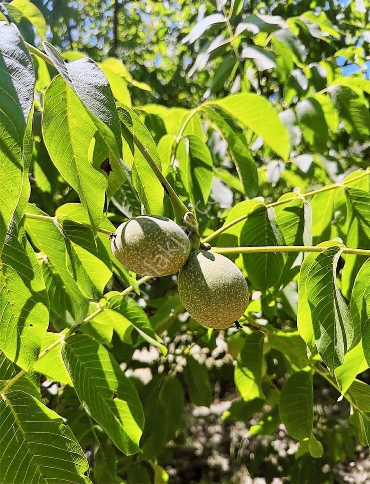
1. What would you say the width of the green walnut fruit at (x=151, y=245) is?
3.6cm
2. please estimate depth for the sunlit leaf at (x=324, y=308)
42.7cm
